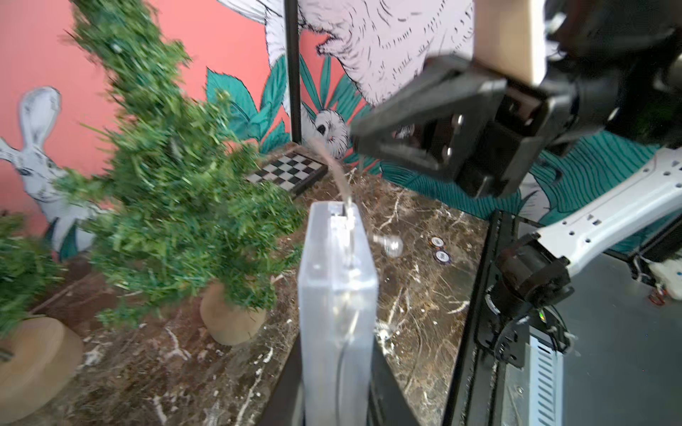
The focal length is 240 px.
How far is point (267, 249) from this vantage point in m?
0.241

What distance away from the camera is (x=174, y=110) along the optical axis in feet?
0.621

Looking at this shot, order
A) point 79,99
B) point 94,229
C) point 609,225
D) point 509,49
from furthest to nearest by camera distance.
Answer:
point 79,99 → point 609,225 → point 94,229 → point 509,49

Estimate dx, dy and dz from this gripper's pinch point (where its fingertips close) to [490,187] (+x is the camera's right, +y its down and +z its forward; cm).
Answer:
(10.3, -6.3, 6.3)

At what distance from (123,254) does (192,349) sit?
23.8 cm

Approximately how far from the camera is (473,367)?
1.252 ft

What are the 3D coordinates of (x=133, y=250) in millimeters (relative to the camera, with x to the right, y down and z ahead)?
(-161, 32, 190)

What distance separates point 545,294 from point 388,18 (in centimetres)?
63.7

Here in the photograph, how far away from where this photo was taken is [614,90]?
168mm

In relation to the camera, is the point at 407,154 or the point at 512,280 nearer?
the point at 407,154

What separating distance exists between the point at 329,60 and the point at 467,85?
716mm

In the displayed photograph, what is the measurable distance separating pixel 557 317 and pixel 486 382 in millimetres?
205

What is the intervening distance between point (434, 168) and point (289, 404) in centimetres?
15.5

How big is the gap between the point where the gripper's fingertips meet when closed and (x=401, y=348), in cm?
35.9

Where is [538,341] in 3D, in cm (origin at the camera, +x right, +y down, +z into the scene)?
(35.0, 21.7, 41.0)

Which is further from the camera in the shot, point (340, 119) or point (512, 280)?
point (340, 119)

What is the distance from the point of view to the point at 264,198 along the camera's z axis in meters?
0.245

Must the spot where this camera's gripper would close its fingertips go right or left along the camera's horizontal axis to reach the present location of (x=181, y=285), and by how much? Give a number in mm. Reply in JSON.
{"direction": "left", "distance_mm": 126}

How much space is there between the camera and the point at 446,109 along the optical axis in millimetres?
143

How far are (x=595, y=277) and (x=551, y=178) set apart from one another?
0.218 meters

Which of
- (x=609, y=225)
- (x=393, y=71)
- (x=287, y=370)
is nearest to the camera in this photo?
(x=287, y=370)

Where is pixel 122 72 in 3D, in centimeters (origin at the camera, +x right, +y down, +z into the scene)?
(-15.8, -9.3, 17.7)

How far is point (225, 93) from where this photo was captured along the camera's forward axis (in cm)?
21.2

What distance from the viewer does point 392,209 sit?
2.134 feet

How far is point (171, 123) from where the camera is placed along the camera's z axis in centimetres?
19.5

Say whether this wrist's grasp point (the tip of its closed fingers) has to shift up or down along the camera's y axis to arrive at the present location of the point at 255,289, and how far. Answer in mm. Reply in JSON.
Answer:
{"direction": "down", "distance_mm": 32}

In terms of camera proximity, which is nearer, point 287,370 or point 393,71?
point 287,370
